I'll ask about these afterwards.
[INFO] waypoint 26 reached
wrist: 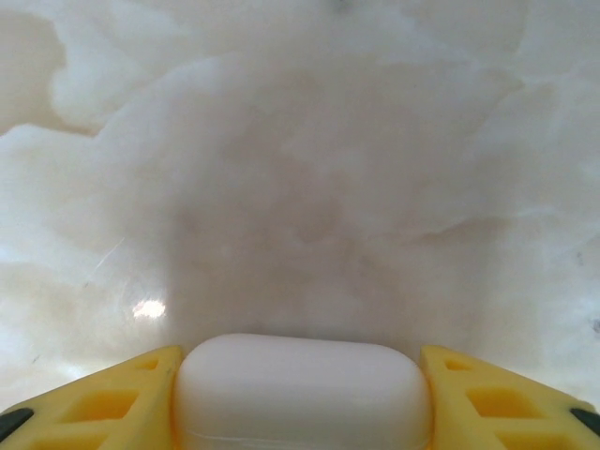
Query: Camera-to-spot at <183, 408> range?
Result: ~73 millimeters
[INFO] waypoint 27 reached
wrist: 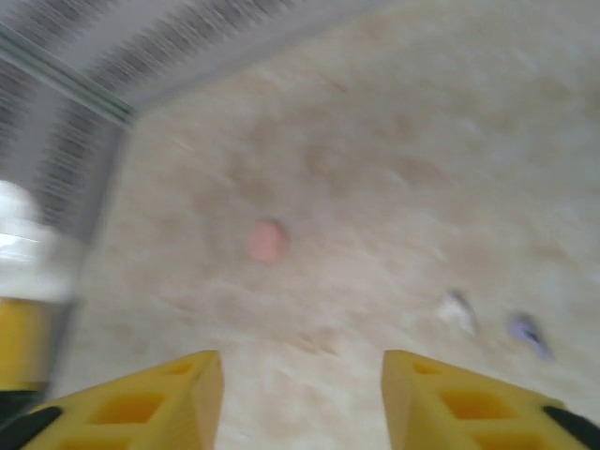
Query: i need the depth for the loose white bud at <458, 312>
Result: ~308 millimeters
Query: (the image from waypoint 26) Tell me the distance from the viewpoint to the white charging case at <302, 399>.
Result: ~71 millimeters
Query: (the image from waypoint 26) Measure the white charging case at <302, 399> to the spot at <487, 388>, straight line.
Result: ~36 millimeters
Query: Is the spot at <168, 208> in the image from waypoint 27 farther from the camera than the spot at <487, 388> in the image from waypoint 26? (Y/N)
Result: Y
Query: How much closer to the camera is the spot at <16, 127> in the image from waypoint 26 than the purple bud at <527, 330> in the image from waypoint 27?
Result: 193 millimeters
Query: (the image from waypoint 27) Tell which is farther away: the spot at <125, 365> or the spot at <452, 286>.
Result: the spot at <125, 365>
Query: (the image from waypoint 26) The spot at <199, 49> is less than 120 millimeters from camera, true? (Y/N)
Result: Y
